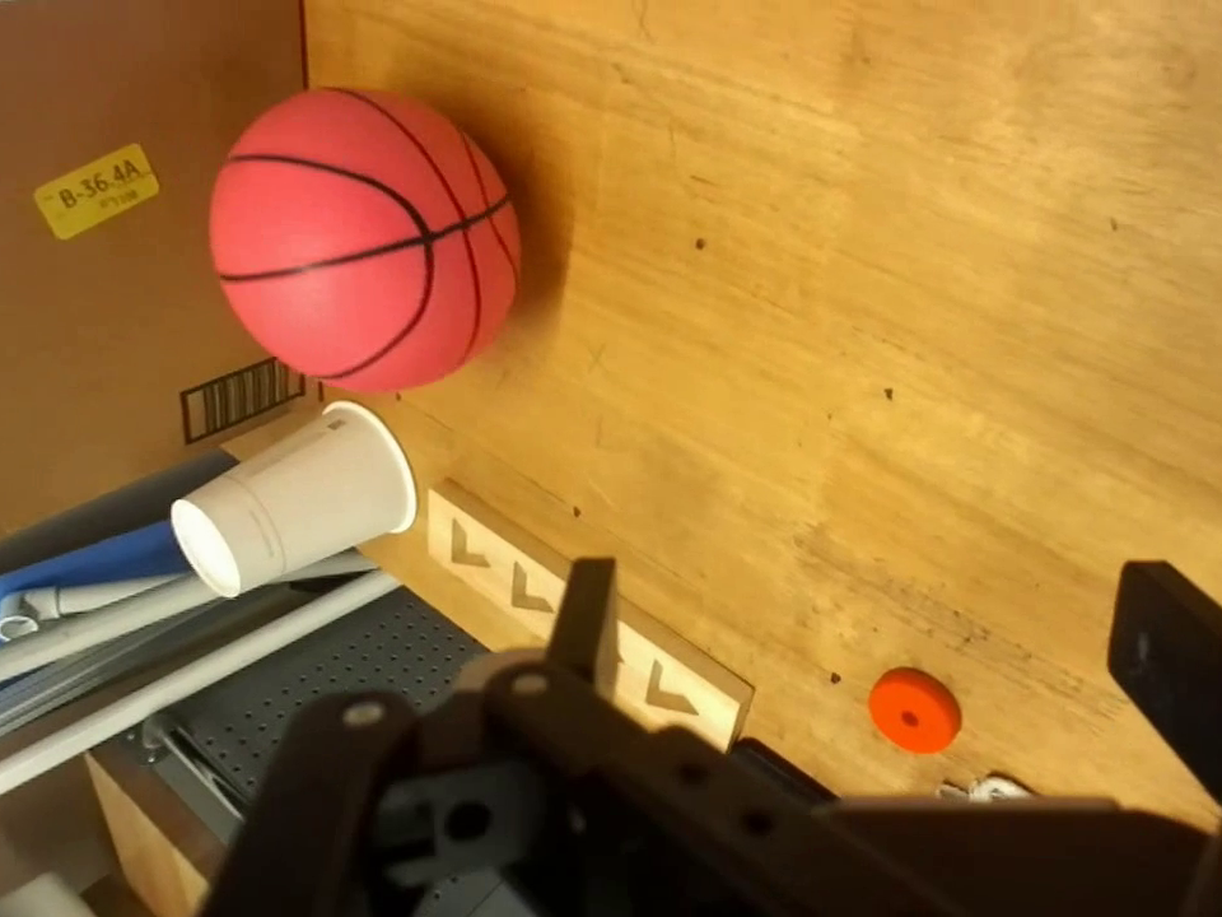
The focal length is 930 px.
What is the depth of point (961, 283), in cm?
30.7
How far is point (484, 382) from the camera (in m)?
0.48
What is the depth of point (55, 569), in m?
1.11
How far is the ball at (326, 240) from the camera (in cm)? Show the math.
Actual size: about 11.1 cm
Edge pixels: (210, 240), (518, 240)
Apparent size = 518 - 210 = 308 px
Depth = focal length * actual size / apparent size = 930 * 11.1 / 308 = 33.5 cm
